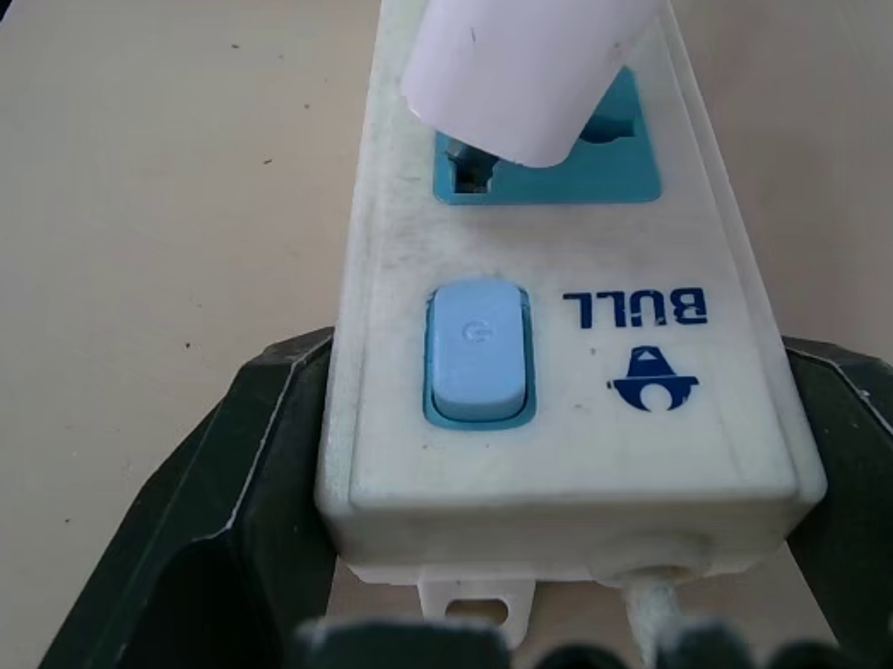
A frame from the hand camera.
estimated width of the blue switch at [478, 360] - 1 cm
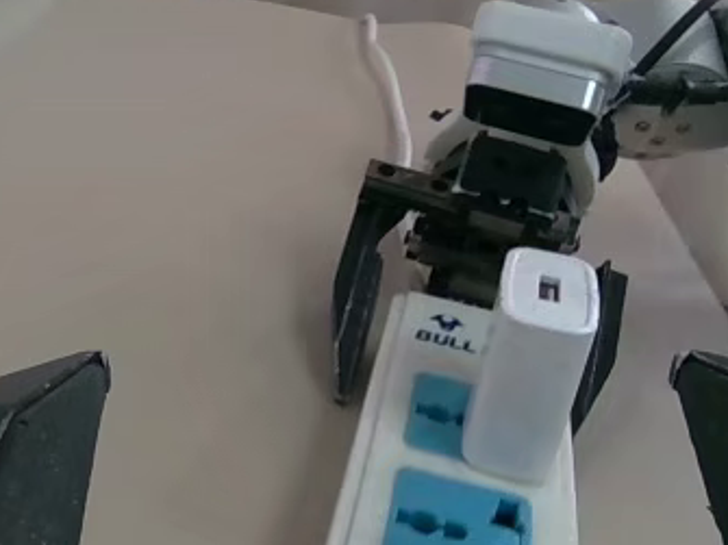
estimated width of the white charger - 2 cm
